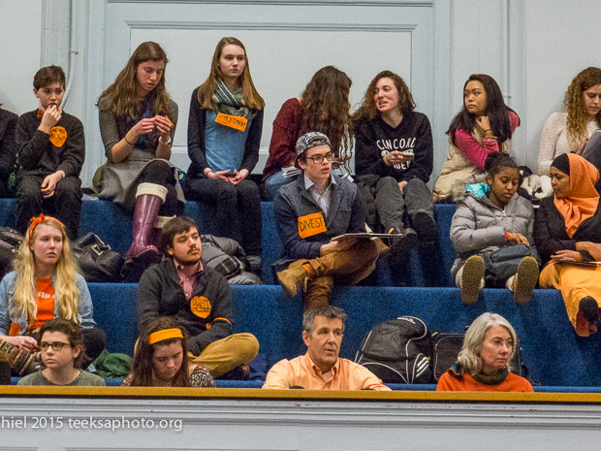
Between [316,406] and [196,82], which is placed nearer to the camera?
[316,406]

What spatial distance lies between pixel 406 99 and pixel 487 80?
1.32 feet

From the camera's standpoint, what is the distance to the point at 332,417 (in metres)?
6.59

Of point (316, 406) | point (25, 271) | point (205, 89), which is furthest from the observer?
point (205, 89)

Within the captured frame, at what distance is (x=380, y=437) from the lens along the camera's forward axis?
21.7ft

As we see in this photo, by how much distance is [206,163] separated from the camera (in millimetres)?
10525

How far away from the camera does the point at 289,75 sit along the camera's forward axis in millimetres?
12289

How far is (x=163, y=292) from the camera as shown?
8.67m

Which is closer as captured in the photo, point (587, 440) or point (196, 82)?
point (587, 440)

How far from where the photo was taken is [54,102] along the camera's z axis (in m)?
10.5

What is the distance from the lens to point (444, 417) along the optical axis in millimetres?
6589

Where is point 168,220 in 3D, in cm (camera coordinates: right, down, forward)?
(-57, -2, 967)

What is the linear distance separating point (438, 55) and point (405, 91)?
136cm

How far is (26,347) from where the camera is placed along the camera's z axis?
8.25m

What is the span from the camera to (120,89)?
10479mm

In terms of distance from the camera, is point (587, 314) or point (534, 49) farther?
point (534, 49)

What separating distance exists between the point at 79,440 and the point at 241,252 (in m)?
3.45

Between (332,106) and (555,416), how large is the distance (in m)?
4.15

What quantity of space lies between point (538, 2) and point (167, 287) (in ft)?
13.5

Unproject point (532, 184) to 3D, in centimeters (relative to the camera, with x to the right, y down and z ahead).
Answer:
(114, -20, 1104)

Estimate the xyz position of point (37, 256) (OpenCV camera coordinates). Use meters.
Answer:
(-1.03, 0.12, 8.76)

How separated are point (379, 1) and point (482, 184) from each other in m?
2.49

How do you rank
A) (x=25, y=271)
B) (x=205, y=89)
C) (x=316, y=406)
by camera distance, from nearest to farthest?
1. (x=316, y=406)
2. (x=25, y=271)
3. (x=205, y=89)
